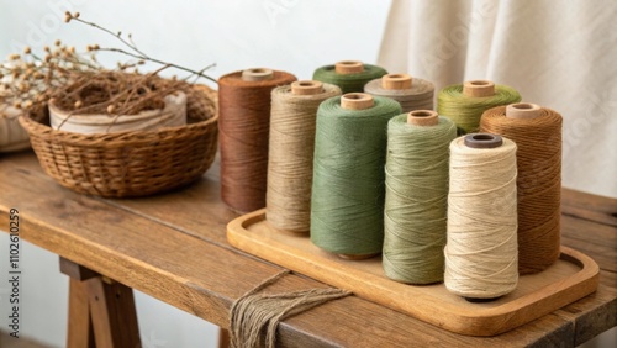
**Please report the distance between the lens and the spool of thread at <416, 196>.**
4.9 feet

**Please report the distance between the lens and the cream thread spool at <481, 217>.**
4.8 feet

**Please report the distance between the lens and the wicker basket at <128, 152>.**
6.0 feet

